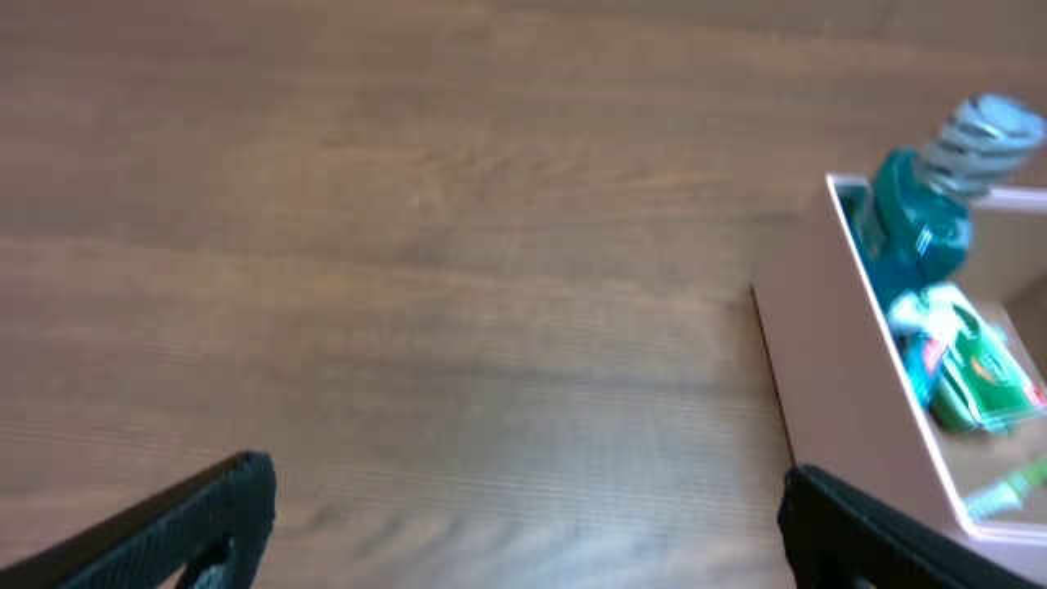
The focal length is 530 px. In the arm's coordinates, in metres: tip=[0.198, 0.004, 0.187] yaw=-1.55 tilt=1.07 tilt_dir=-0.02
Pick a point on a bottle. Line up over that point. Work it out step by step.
Bottle: pixel (913, 231)
Where the gripper would land: below the picture
Error right in the picture ≈ 0.178 m
Error up in the picture ≈ 0.133 m
Picture right, in the arm's axes = (cos(yaw), sin(yaw)) = (cos(-1.55), sin(-1.55)) = (0.021, -1.000)
Picture up, in the arm's axes = (-sin(yaw), cos(yaw)) = (1.000, 0.021)
Move = error right * picture right + error up * picture up = 0.178 * (0.021, -1.000) + 0.133 * (1.000, 0.021) = (0.137, -0.175) m
Goal = tip + move = (0.198, 0.004) + (0.137, -0.175) = (0.335, -0.171) m
Distance to move = sqrt(0.137^2 + (-0.175)^2) = 0.222 m
Lined up before the move (within 0.02 m)? 0.222 >= 0.02, so no
